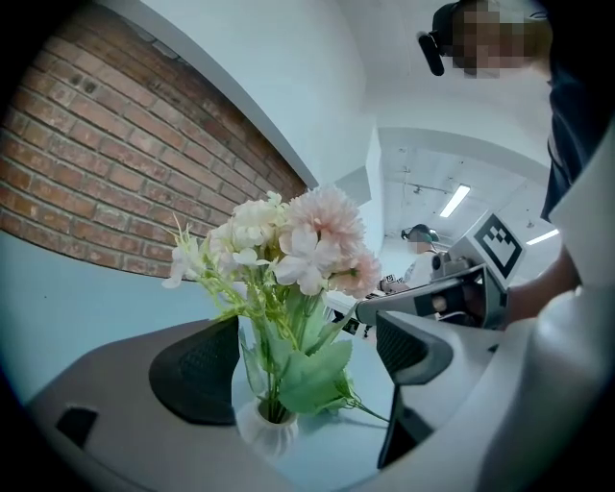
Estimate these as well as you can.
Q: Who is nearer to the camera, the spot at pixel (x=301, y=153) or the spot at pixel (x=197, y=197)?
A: the spot at pixel (x=197, y=197)
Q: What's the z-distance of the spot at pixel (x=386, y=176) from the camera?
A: 104.3 in
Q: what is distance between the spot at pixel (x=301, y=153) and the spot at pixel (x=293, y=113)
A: 7.1 in
